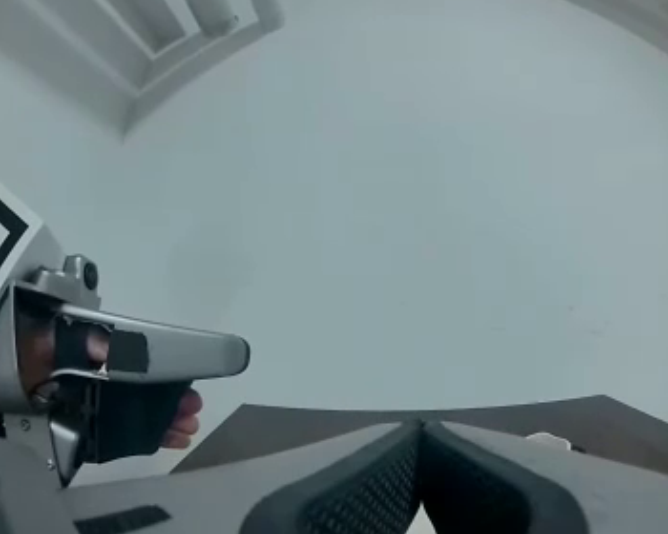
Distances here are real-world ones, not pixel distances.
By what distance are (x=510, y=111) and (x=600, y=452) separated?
109.3cm

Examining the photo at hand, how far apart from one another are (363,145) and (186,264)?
0.661 metres

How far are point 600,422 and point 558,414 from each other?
0.432ft

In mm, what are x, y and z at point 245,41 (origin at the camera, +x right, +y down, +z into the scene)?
(-368, -812, 937)

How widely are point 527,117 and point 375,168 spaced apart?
0.599m

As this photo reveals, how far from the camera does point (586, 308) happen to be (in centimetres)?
74.3

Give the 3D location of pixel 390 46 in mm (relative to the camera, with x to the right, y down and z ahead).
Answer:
(155, -786, 880)

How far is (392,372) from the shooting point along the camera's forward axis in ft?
2.713

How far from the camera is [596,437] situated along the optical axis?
469mm

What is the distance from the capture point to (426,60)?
0.862 m

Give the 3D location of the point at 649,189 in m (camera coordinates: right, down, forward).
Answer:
(1.271, -0.350, 0.720)

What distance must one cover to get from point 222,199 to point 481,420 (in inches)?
40.43

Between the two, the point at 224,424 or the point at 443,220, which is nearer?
the point at 224,424

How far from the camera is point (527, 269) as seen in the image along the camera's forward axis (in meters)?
0.783

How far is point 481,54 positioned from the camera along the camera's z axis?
84.2cm

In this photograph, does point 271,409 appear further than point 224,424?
Yes

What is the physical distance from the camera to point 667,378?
656 millimetres

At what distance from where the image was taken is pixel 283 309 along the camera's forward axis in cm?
87.7

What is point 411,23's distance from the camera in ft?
2.879

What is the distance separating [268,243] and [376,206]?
1.121ft
